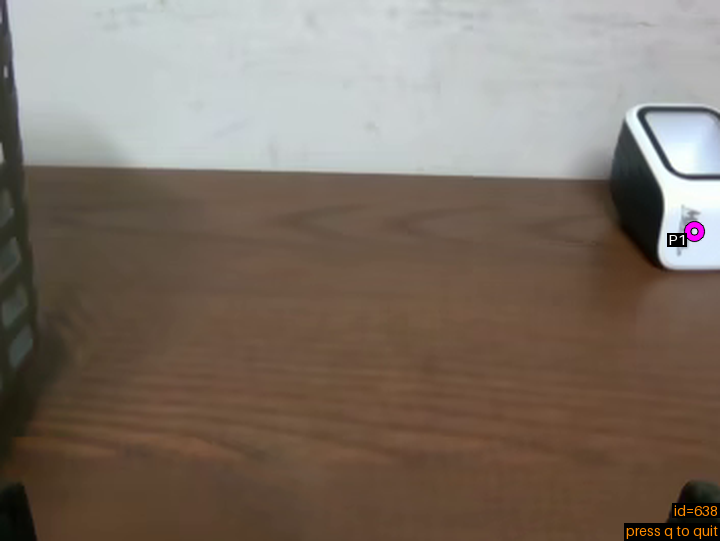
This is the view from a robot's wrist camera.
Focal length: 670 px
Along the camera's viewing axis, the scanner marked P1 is 0.457 m out.
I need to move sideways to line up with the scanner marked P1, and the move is 0.240 m to the right.
